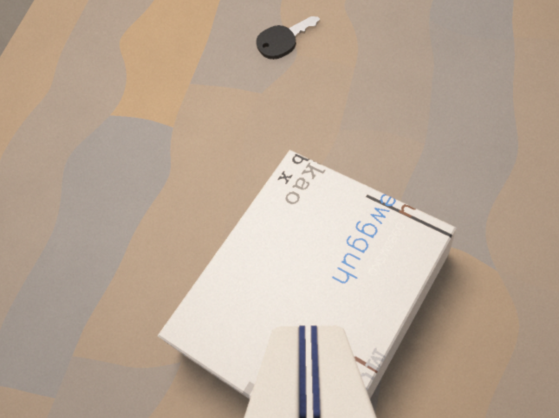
In the depth comparison of the spot at pixel (73, 137) and the box at (311, 276), the closer one is the box at (311, 276).
In the depth comparison of the spot at pixel (152, 321) and the key at (282, 38), the closer one is the spot at pixel (152, 321).
In the depth comparison of the spot at pixel (524, 3) and the spot at pixel (173, 315), the closer one is the spot at pixel (173, 315).
In the depth comparison of the spot at pixel (169, 251) and the spot at pixel (126, 52), the closer one is the spot at pixel (169, 251).
